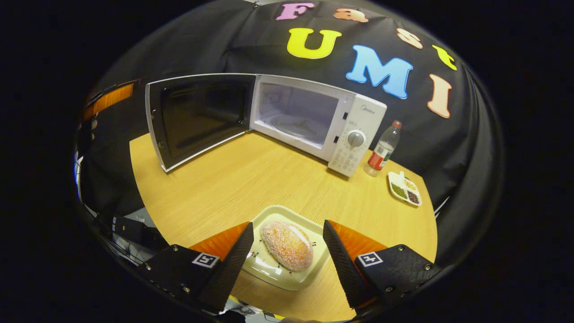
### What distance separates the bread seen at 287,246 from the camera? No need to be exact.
18cm

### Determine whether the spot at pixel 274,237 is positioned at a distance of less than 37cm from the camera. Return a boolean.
true

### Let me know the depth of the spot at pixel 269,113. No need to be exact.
51cm

